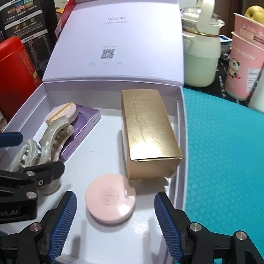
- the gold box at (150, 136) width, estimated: 0.05 meters
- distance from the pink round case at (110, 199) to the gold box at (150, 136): 0.07 meters
